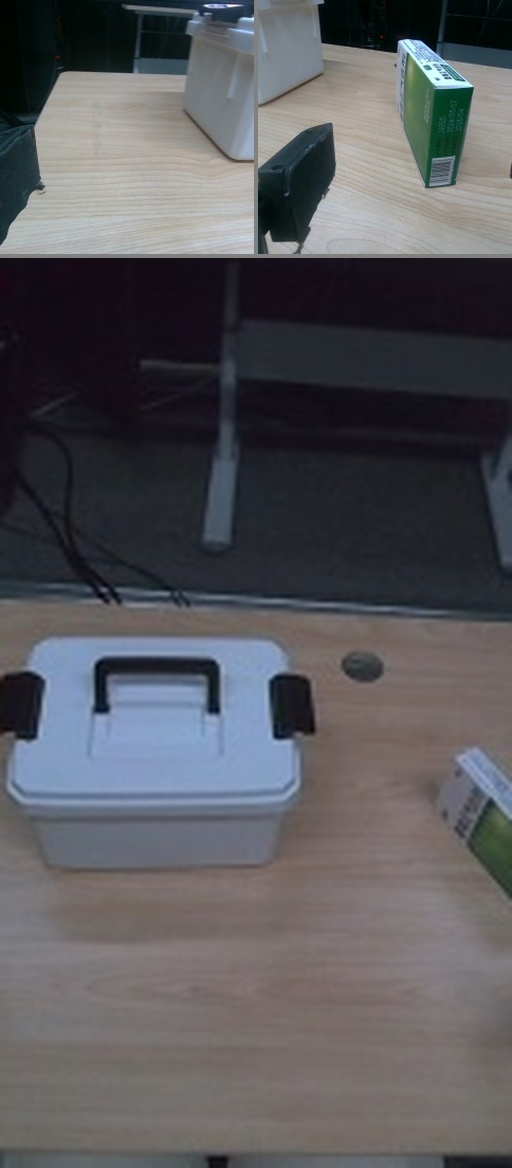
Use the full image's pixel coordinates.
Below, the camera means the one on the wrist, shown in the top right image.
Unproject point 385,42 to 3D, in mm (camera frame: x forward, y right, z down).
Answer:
(2002, 8, -732)

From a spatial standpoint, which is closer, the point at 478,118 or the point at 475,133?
the point at 475,133

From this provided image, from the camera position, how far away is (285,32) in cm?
32.1

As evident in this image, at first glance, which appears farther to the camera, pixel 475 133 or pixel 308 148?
pixel 475 133

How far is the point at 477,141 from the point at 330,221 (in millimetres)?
175

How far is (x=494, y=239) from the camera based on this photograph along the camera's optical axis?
6.10 inches

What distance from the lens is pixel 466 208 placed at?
0.584ft

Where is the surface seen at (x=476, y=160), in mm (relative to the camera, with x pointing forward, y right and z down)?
(227, 93, 34)

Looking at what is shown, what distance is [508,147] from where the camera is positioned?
9.61 inches

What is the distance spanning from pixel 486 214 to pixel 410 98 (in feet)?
0.386

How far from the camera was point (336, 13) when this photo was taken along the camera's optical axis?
2.014 meters

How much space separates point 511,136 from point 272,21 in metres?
0.328

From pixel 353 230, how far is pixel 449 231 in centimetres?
6.8

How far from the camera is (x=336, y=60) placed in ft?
1.659

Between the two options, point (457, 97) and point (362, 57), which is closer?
point (457, 97)

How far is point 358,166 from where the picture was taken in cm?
22.0

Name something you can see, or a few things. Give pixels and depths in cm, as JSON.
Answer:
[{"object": "carton", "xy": [433, 111], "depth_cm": 15.7}]

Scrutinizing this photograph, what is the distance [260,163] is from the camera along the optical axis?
8.78 inches
